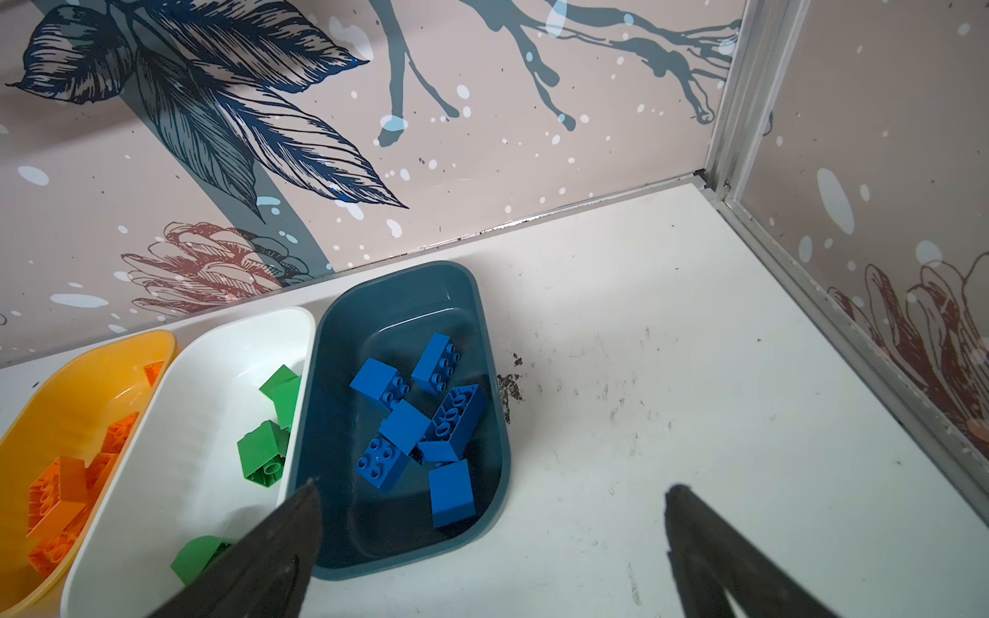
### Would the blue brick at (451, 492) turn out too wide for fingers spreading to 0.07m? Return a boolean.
False

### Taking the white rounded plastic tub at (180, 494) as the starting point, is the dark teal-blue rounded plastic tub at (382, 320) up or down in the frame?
up

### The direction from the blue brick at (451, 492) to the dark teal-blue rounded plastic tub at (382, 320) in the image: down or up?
up

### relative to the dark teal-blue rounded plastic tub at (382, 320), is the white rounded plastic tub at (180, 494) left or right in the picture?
left

